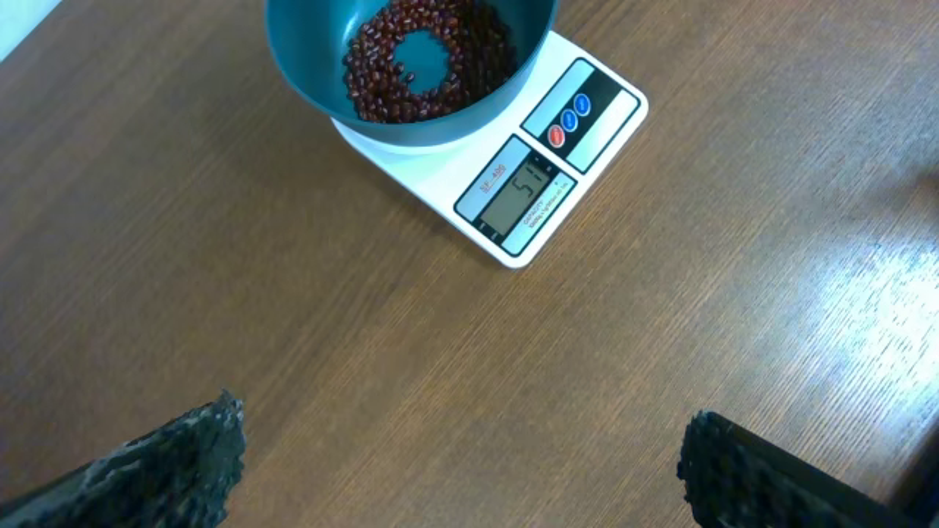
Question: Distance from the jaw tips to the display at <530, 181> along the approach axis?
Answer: 24.3 centimetres from the fingertips.

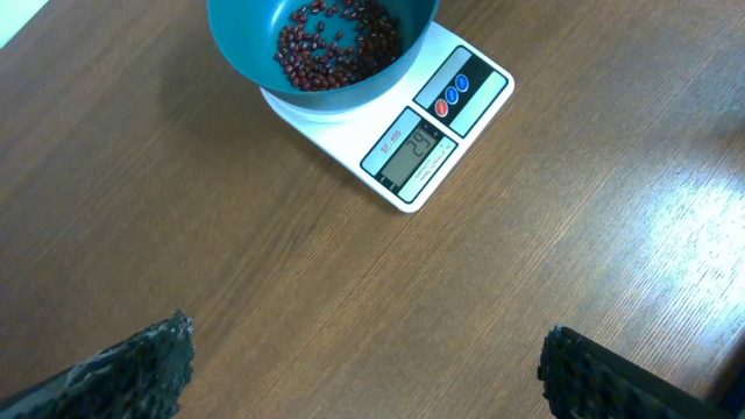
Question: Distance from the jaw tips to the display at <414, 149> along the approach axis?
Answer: 24.1 centimetres from the fingertips.

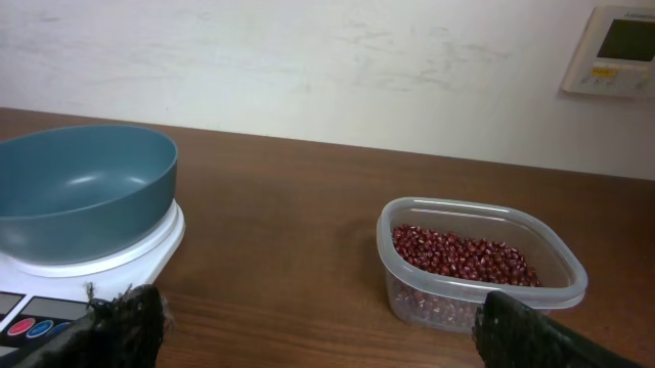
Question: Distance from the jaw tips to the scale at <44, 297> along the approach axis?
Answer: 12.5 centimetres from the fingertips.

